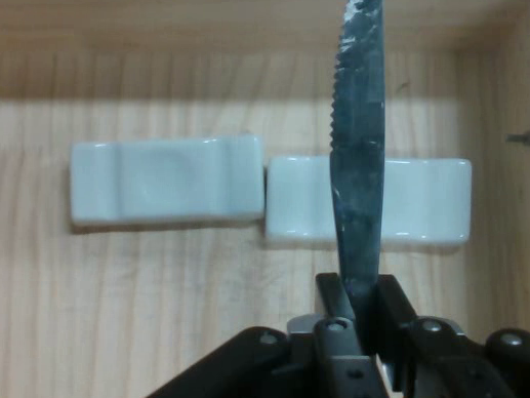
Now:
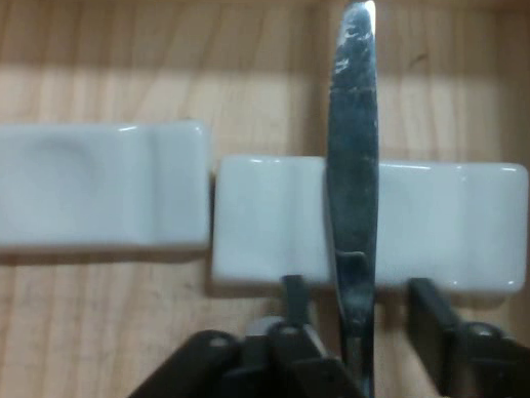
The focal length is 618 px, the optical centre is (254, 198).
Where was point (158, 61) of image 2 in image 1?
[225, 93]
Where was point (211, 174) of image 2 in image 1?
[264, 168]
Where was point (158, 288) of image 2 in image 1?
[231, 245]
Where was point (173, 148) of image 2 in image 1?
[240, 153]
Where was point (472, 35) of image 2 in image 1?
[439, 69]
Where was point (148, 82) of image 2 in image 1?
[219, 108]
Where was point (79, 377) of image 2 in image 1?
[183, 302]
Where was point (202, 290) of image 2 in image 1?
[260, 245]
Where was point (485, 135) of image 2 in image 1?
[448, 138]
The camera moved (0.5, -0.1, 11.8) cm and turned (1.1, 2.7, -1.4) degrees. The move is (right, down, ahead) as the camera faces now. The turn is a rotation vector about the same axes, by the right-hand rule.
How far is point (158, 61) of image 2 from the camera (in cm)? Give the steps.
In image 1: (225, 93)
Lens distortion: small
Corrected for the turn = (225, 93) rotated by (-1.1, -2.7, 1.4) degrees = (198, 104)
Disparity in y = 104 - 61 = 43 px
Pixels from centre = 104 - 198 = -94 px
Depth = (focal length * move down - pixels from centre * move ahead) / disparity = (618 * (-0.1) - (-94) * 11.8) / 43 = (-61.8 - (-1109.2)) / 43 = 1047.4 / 43 = 24.4 cm
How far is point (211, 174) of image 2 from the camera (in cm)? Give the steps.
In image 1: (264, 168)
Lens distortion: small
Corrected for the turn = (264, 168) rotated by (-1.1, -2.7, 1.4) degrees = (235, 180)
Disparity in x = 235 - 211 = 24 px
Pixels from centre = 235 - 254 = -19 px
Depth = (focal length * move right - pixels from centre * move ahead) / disparity = (618 * 0.5 - (-19) * 11.8) / 24 = (309 - (-224.2)) / 24 = 533.2 / 24 = 22.2 cm
